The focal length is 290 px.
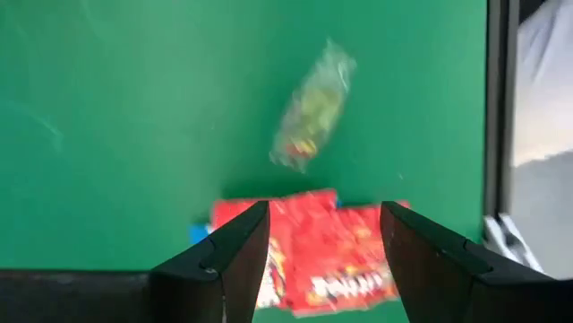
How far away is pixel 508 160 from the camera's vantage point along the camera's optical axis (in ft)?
0.652

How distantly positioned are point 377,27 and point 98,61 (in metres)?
0.162

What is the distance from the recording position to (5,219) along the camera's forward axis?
0.172 m

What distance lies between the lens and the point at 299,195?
187 mm

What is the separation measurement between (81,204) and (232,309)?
157 mm

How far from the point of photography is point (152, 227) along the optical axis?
18.1 cm

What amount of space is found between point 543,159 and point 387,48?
0.140 m

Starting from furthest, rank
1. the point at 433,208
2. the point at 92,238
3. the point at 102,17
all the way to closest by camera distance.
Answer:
the point at 433,208
the point at 92,238
the point at 102,17

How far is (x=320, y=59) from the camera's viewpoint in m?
0.173

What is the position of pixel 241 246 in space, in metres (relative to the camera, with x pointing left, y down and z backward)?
(0.012, 0.020, -0.071)

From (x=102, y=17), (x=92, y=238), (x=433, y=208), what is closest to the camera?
(x=102, y=17)

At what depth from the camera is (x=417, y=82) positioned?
182 millimetres

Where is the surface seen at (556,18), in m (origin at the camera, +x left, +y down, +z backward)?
(-0.173, -0.094, -0.186)

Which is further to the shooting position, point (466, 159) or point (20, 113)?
point (466, 159)

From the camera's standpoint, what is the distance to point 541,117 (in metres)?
0.197

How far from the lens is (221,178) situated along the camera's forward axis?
0.591 feet

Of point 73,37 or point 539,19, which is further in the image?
point 539,19

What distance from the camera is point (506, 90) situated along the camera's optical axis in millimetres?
189

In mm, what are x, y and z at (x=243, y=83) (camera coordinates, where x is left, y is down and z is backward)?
(27, -48, -171)

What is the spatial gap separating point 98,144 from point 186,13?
0.091 m

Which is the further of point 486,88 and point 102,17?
point 486,88

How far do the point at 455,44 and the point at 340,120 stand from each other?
0.282 feet

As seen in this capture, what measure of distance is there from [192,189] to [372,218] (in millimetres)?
116
